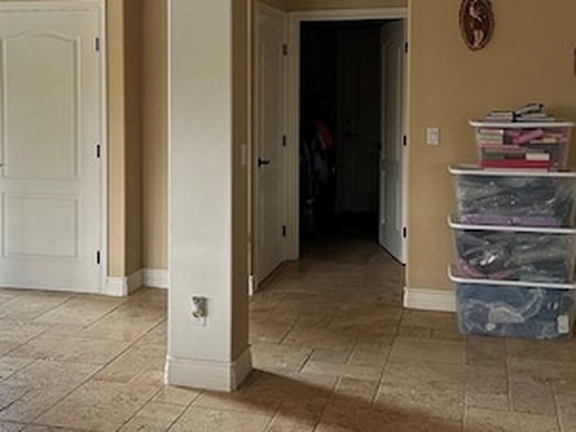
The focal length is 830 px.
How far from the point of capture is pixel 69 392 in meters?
4.06

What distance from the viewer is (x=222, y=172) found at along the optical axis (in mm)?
4007

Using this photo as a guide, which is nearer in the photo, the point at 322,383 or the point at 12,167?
the point at 322,383

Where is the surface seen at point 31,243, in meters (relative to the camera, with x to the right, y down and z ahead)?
(-1.89, 0.21, 6.02)

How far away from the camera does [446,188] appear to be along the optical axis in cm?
559

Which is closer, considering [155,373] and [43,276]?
[155,373]

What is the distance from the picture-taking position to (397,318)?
548 centimetres

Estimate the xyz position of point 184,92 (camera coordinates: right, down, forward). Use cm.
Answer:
(-51, -60, 400)

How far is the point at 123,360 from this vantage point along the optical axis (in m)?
4.55

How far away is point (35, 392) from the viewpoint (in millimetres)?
4041

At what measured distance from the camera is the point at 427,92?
5488 mm

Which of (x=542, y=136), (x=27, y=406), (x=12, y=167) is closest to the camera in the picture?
(x=27, y=406)

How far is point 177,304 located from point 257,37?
248 cm

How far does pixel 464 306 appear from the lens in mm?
5190

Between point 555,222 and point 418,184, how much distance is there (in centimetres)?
94

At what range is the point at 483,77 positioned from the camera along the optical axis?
5396mm

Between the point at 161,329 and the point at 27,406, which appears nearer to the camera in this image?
the point at 27,406

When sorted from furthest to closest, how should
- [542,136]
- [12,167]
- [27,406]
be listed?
[12,167]
[542,136]
[27,406]

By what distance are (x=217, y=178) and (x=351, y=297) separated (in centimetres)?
223

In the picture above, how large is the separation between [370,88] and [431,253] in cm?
401

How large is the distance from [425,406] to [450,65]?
2.34 m

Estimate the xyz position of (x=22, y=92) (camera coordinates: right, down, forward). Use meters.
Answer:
(-1.94, -0.89, 5.85)

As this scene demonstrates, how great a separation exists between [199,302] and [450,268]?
1.85 meters
